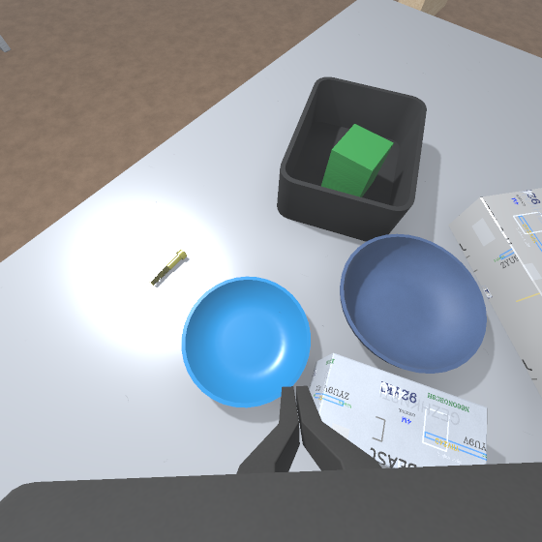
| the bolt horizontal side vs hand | Left |
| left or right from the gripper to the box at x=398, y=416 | Right |
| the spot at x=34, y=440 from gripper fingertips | 215 millimeters |
